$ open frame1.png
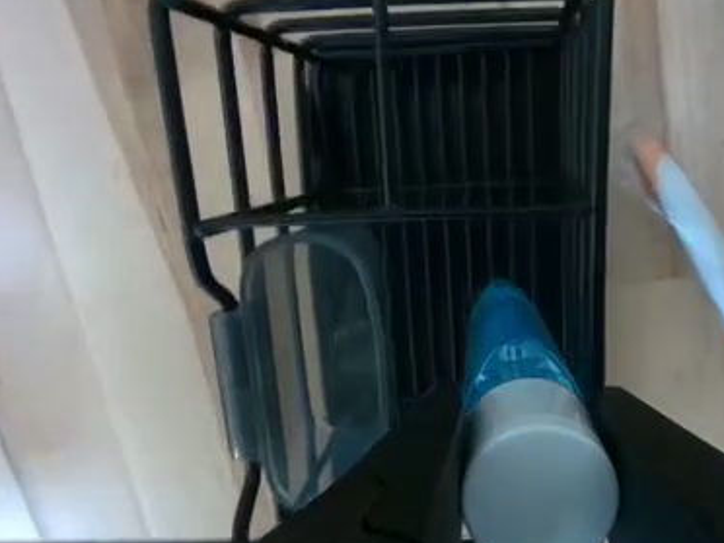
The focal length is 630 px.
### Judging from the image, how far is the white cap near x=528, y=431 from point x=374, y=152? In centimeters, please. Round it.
roughly 15 cm

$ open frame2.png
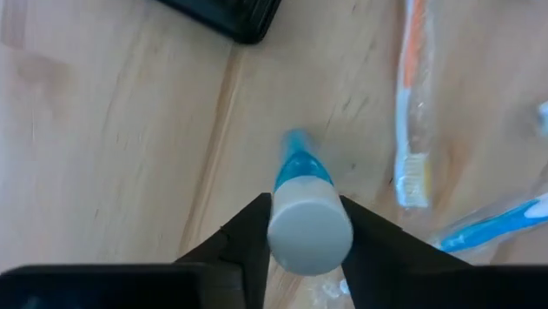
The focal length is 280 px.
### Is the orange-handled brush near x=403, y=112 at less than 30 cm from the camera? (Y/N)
Y

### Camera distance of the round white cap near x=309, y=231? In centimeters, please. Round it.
roughly 7 cm

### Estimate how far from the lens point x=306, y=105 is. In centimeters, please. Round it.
roughly 15 cm

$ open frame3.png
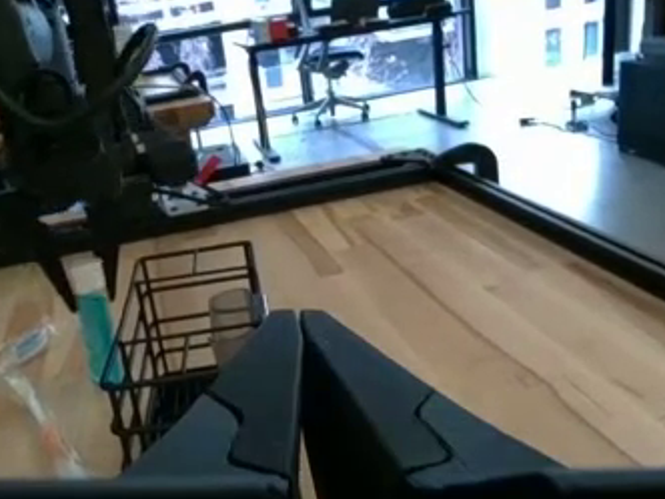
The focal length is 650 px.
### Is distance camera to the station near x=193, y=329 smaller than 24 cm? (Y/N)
N

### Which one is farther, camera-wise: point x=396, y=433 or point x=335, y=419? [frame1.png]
point x=335, y=419

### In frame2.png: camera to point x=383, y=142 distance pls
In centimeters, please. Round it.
roughly 15 cm

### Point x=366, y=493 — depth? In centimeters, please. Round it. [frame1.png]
roughly 7 cm

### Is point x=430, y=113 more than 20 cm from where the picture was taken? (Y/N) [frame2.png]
N

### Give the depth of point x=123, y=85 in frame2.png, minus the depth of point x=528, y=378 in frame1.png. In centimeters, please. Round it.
5 cm

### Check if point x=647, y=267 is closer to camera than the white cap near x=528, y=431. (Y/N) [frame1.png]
N

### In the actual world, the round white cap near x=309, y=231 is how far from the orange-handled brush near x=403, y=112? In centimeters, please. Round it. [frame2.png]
roughly 10 cm

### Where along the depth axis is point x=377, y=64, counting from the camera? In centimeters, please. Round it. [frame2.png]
roughly 14 cm

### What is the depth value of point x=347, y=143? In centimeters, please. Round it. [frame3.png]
roughly 377 cm

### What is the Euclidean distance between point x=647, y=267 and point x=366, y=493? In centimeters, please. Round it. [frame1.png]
roughly 15 cm

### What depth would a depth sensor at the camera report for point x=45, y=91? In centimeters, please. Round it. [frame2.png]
roughly 15 cm

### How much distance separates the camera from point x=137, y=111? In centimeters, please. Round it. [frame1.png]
roughly 23 cm

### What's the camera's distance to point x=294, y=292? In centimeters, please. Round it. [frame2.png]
roughly 17 cm

